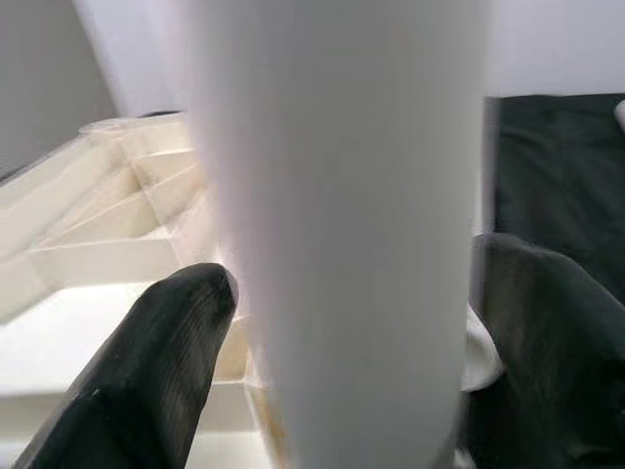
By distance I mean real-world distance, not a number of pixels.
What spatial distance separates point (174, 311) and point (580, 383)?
0.067 metres

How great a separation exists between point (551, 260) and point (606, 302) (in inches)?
0.47

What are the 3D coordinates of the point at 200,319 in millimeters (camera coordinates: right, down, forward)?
(-21, 17, 74)

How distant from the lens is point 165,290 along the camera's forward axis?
0.078m

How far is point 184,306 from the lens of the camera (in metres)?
0.072

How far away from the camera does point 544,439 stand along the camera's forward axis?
67 millimetres

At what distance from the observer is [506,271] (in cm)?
8.1

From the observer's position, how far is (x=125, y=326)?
69 mm

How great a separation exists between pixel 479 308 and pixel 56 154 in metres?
0.353

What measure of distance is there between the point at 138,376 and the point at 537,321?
0.067 meters

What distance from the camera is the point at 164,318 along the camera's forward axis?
68 millimetres

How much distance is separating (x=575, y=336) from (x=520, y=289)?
14mm

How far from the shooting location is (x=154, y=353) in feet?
0.208

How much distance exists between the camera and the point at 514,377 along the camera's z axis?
0.079 m

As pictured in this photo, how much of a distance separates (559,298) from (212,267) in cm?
6.8

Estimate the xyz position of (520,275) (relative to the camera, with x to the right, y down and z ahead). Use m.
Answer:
(0.040, 0.009, 0.076)

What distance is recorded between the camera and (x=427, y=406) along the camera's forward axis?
0.074 metres

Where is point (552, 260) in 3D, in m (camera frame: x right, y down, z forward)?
(0.046, 0.006, 0.076)
